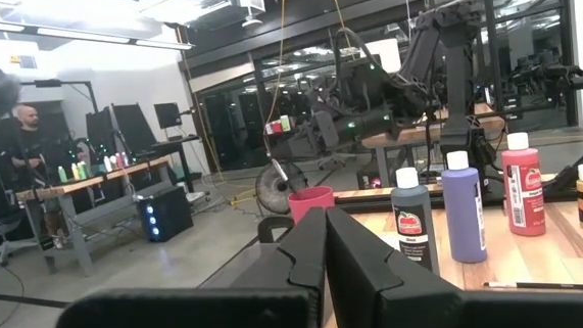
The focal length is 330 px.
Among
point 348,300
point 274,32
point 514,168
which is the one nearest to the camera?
point 348,300

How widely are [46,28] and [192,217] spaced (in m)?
2.714

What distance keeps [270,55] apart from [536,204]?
484.9 centimetres

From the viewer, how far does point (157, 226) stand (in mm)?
3360

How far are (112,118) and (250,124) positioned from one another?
2.280m

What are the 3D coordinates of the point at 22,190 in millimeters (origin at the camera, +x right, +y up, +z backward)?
(-2544, -252, -3165)

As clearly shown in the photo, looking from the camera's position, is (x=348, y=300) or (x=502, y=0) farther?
(x=502, y=0)

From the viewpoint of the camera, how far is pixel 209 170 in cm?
541.8

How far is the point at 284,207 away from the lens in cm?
323.2

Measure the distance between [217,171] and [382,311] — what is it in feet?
18.446

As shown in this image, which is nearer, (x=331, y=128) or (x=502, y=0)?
(x=331, y=128)

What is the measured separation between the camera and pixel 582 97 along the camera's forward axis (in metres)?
3.326

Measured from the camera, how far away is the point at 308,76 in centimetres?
484.7

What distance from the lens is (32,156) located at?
327.7cm

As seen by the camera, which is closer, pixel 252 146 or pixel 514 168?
pixel 514 168

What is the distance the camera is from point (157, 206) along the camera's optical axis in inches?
132.16

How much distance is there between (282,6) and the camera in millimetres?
4784

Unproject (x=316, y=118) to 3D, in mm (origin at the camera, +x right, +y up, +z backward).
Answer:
(38, 71, -510)

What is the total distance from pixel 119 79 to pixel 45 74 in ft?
2.809

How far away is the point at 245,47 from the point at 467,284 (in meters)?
5.134

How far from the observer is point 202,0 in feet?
14.454

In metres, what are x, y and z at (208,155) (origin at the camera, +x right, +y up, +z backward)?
(-1.347, 0.134, -5.440)

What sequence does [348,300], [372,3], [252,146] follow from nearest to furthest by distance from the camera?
[348,300] → [372,3] → [252,146]
